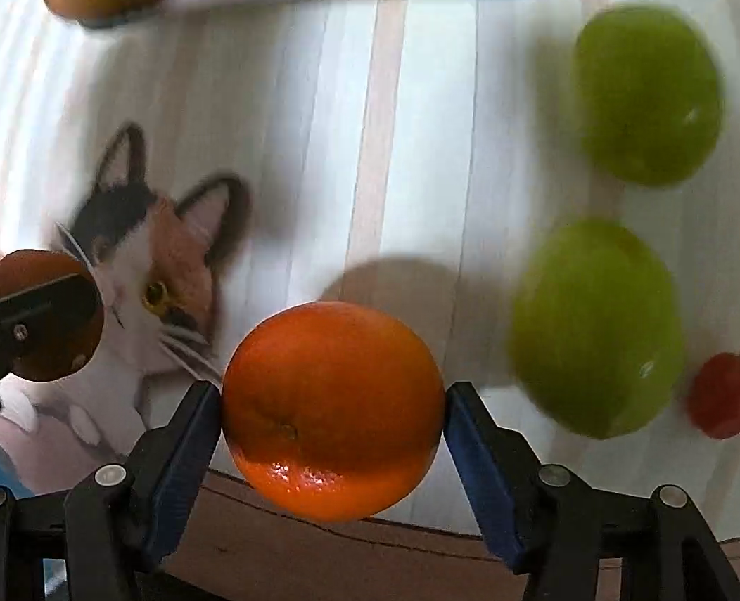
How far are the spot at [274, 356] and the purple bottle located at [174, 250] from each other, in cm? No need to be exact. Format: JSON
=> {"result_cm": null}
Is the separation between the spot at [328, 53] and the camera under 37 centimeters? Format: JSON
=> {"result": true}
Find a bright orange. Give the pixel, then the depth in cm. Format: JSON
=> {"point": [331, 410], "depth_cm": 9}
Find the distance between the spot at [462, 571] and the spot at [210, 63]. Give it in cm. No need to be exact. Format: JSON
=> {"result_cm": 24}
